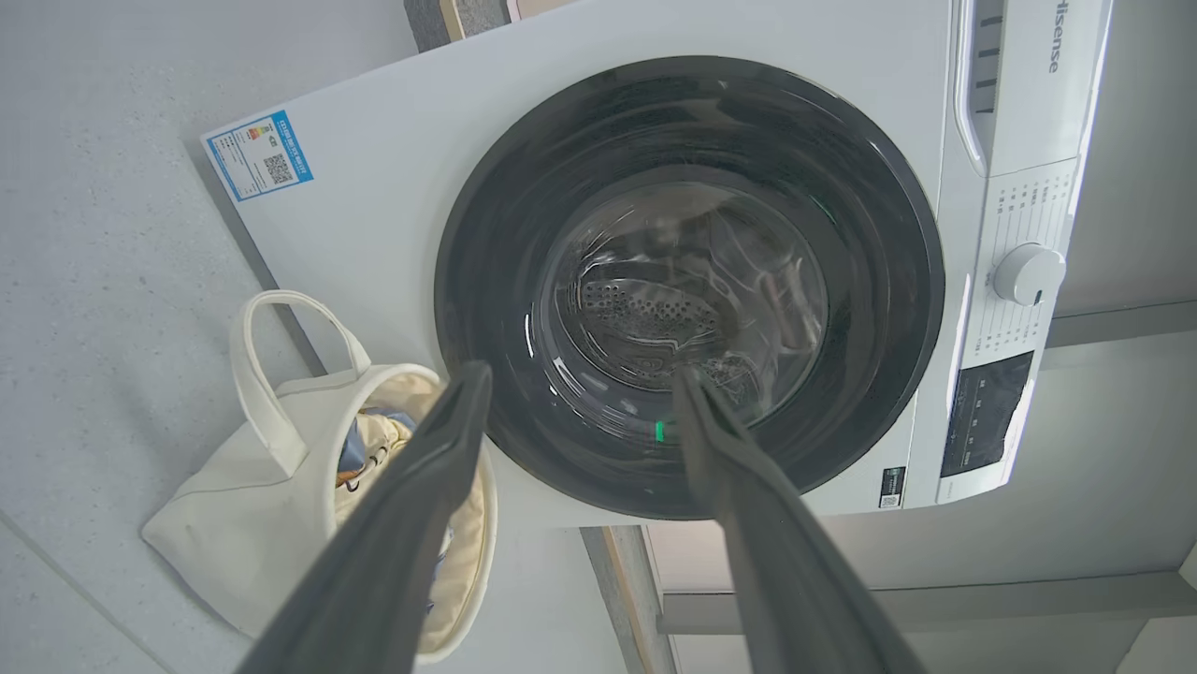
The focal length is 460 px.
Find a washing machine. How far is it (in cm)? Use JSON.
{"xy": [745, 190], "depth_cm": 41.8}
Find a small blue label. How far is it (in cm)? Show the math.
Position in the image: (255, 151)
Edge pixels: (246, 124), (272, 191)
Apparent size = √((272 - 246)² + (191 - 124)²) = 72 px
Real size ≈ 6.9 cm
Depth = focal length × real size / apparent size = 460 × 6.9 / 72 = 44.1 cm
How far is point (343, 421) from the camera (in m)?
0.388
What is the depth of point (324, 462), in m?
0.366
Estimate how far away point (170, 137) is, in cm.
47.3
